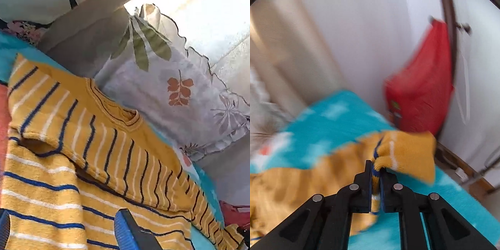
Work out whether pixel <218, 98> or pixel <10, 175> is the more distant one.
pixel <218, 98>

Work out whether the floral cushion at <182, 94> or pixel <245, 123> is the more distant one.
pixel <245, 123>

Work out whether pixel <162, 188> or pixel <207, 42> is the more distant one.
pixel <207, 42>

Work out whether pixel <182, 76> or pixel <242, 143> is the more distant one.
pixel <242, 143>

